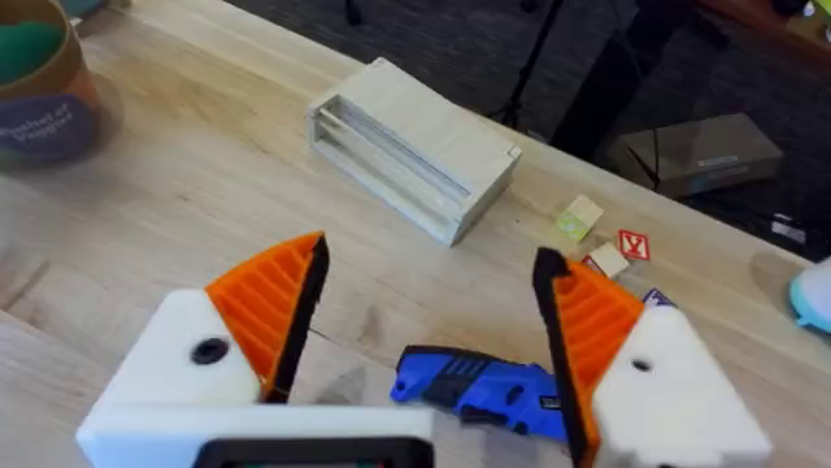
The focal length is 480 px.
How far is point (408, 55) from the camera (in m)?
1.993
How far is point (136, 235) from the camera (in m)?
0.408
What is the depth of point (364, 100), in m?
0.469
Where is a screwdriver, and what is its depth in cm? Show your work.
Pixel: (481, 388)
Opposite edges: (477, 424), (491, 356)
Span in pixels = sqrt((491 - 477)^2 + (424 - 356)^2) = 69 px
Actual span ≈ 5.3 cm
Distance = focal length * actual span / span in pixels = 480 * 5.3 / 69 = 36.9 cm
